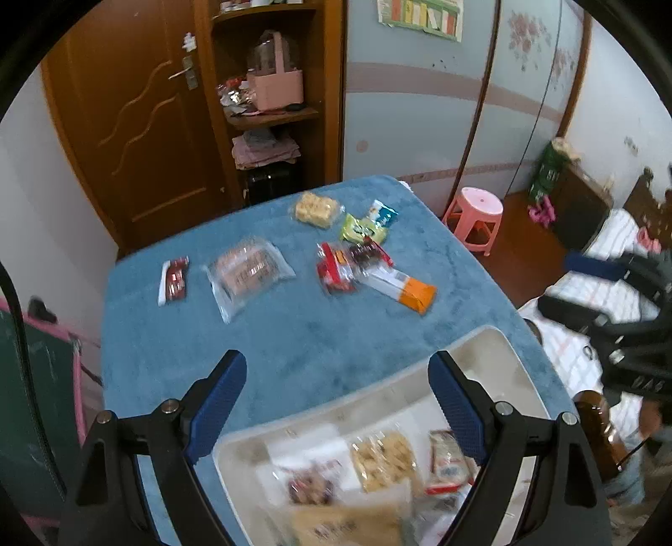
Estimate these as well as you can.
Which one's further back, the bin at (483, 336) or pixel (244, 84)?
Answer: pixel (244, 84)
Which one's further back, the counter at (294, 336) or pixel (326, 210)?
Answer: pixel (326, 210)
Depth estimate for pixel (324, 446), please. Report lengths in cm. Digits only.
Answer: 24.9
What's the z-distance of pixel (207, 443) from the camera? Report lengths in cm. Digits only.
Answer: 6.8
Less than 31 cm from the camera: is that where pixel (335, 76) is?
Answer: No
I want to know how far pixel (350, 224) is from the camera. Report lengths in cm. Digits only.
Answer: 41.9
